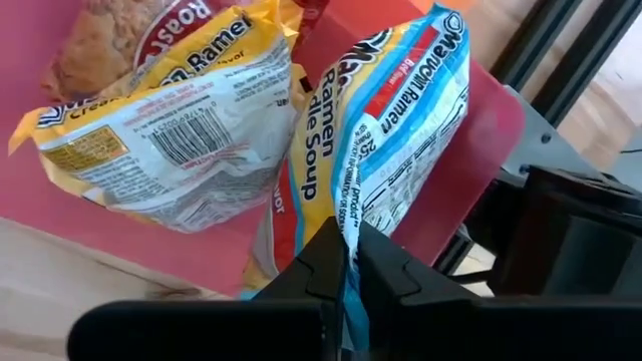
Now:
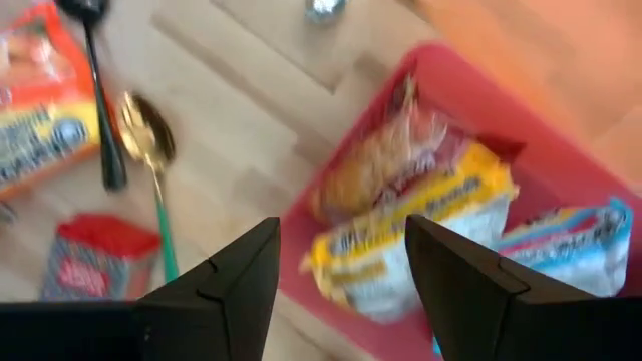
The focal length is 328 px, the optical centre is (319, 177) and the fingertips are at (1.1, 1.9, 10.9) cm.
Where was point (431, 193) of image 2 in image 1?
[194, 44]
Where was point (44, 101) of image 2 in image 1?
out of view
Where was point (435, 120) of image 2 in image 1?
out of view
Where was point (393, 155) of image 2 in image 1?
[139, 1]
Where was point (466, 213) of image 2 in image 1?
[236, 65]
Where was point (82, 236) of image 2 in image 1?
out of view
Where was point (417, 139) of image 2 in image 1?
out of view
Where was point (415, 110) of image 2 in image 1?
out of view
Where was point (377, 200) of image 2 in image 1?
[134, 66]
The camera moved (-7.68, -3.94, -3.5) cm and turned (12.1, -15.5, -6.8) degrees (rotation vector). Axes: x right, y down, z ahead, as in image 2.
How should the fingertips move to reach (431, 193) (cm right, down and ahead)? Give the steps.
Match in image 1: (194, 44)
Lens distortion: small
With the camera's turn undone = (194, 44) rotated by (-12.1, 15.5, 6.8) degrees = (303, 117)
Disparity in x = 303 - 431 = -128 px
Pixels from centre = 303 - 319 = -16 px
Depth = (focal length * move right - pixels from centre * move ahead) / disparity = (328 * (-7.68) - (-16) * (-3.5)) / (-128) = (-2519.04 - 56) / (-128) = -2575.04 / (-128) = 20.1 cm
Right of the camera = (x - centre x) * depth / focal length = (431 - 319) * 20.1 / 328 = 6.9 cm
Down from the camera = (y - centre y) * depth / focal length = (193 - 177) * 20.1 / 328 = 1.0 cm
From the fingertips = (right, down, depth) - fingertips = (6.9, 1.0, 20.1) - (1.1, 1.9, 10.9) = (5.8, -0.9, 9.2) cm
Between the fingers? no
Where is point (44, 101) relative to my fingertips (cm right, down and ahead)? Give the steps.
Match in image 1: out of view, so can't triangulate
Depth ~ 24.4 cm
Right of the camera ~ -20.7 cm
Down from the camera ~ -5.7 cm
From the fingertips = (right, down, depth) - fingertips = (-20.7, -5.7, 24.4) - (1.1, 1.9, 10.9) = (-21.8, -7.6, 13.5) cm
Between the fingers? no
